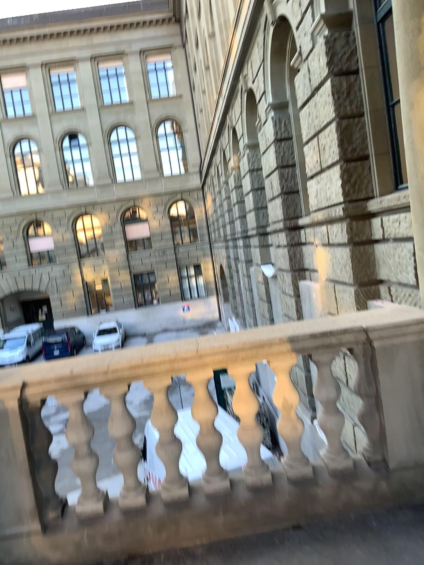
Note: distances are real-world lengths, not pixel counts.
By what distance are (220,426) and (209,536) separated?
21.5 inches

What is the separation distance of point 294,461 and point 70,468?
3.96 ft

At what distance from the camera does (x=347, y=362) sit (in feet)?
8.38

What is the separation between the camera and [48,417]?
8.05 feet

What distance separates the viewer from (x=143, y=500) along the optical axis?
252 cm

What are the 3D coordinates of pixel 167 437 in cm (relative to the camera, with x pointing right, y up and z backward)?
(-23, -87, -253)

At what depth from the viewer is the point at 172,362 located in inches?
94.1

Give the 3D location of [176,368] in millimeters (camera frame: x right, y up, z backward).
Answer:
(-175, -472, -2404)

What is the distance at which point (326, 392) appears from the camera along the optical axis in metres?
2.56

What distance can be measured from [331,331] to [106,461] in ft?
4.59

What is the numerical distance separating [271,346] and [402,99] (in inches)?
58.6

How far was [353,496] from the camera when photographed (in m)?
2.48

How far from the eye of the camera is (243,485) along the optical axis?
2.49m

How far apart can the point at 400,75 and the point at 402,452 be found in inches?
78.9

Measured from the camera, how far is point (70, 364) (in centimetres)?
246

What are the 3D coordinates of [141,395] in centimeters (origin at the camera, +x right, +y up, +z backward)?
(-36, -62, -246)

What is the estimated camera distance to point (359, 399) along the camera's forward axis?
2584 millimetres

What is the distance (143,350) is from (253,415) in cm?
68
